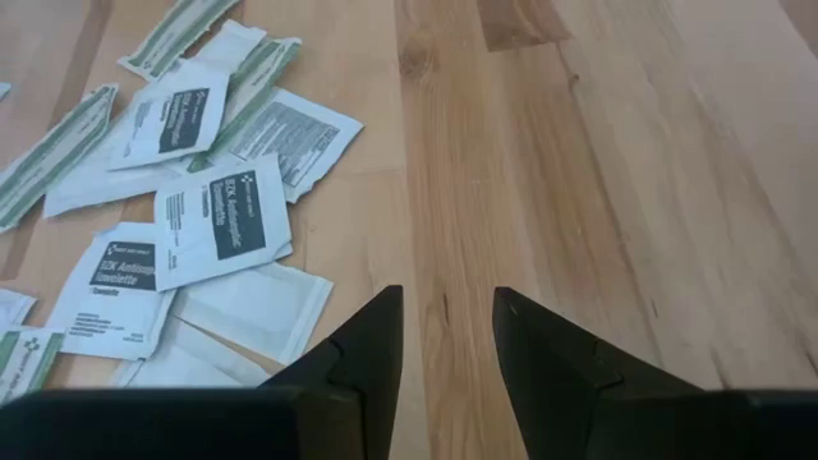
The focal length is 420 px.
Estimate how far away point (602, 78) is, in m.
0.180
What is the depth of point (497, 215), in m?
0.160
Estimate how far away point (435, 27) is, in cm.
20.8
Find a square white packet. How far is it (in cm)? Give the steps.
Position in the image: (111, 307)
Edge pixels: (95, 354), (140, 223)
Size in the image = sqrt((140 - 95)**2 + (354 - 223)**2) = 139 px
Real size ~ 5.5 cm
Distance from the camera = focal length * real size / size in the image = 420 * 5.5 / 139 = 16.6 cm
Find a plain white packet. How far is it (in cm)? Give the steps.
Position in the image: (257, 306)
Edge pixels: (233, 340), (266, 264)
Size in the image = sqrt((266 - 233)**2 + (340 - 264)**2) = 83 px
Real size ~ 3.1 cm
Distance from the camera = focal length * real size / size in the image = 420 * 3.1 / 83 = 15.7 cm
